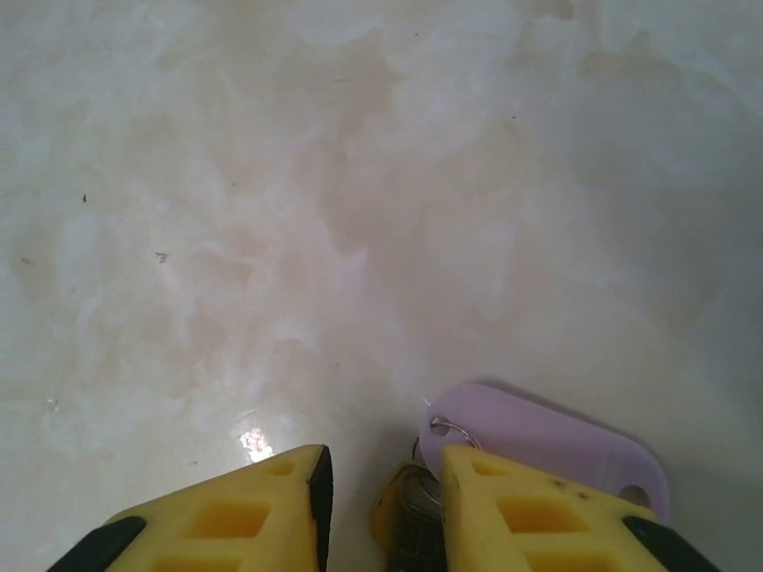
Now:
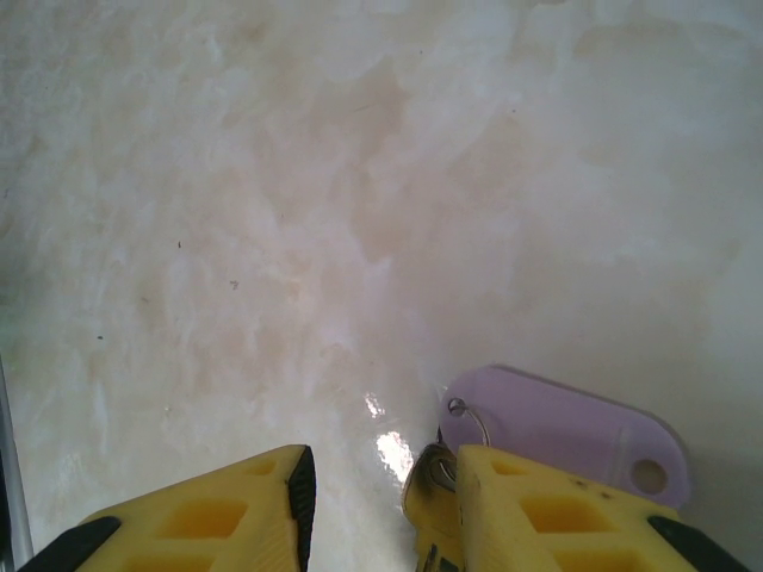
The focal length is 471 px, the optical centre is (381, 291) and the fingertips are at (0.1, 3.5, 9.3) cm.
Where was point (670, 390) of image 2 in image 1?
[655, 415]
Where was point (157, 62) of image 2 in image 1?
out of view
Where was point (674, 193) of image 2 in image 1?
[664, 227]
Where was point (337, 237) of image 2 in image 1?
[303, 219]
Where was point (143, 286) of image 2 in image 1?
[25, 244]
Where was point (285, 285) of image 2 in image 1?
[231, 265]
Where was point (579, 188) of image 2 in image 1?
[575, 208]
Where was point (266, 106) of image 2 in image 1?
[219, 53]
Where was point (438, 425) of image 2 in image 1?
[416, 441]
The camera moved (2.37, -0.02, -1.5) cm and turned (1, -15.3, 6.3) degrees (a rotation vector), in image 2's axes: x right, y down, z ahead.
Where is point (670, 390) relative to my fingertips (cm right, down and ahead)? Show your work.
Match in image 1: (655, 415)
Lens distortion: small
Corrected for the turn = (655, 415) rotated by (-1, 15.3, -6.3) degrees = (879, 408)
Disparity in x = 879 - 670 = 209 px
Pixels from centre = 879 - 381 = 498 px
Depth = (focal length * move right - pixels from centre * move ahead) / disparity = (471 * 2.37 - 498 * (-1.5)) / 209 = (1116.27 - (-747)) / 209 = 1863.27 / 209 = 8.9 cm
Right of the camera = (x - centre x) * depth / focal length = (670 - 381) * 8.9 / 471 = 5.5 cm
Down from the camera = (y - centre y) * depth / focal length = (390 - 291) * 8.9 / 471 = 1.9 cm
From the fingertips = (right, down, depth) - fingertips = (5.5, 1.9, 8.9) - (0.1, 3.5, 9.3) = (5.4, -1.6, -0.4) cm
If I closed now, would that point be between the fingertips? no
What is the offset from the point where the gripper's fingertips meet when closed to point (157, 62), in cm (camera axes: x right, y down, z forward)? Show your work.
Match in image 1: out of view, so can't triangulate
Depth by eye ≈ 21.2 cm
Right of the camera = (x - centre x) * depth / focal length = (157 - 381) * 21.2 / 471 = -10.1 cm
Down from the camera = (y - centre y) * depth / focal length = (62 - 291) * 21.2 / 471 = -10.3 cm
From the fingertips = (right, down, depth) - fingertips = (-10.1, -10.3, 21.2) - (0.1, 3.5, 9.3) = (-10.2, -13.8, 11.9) cm
If I closed now, would that point be between the fingertips? no
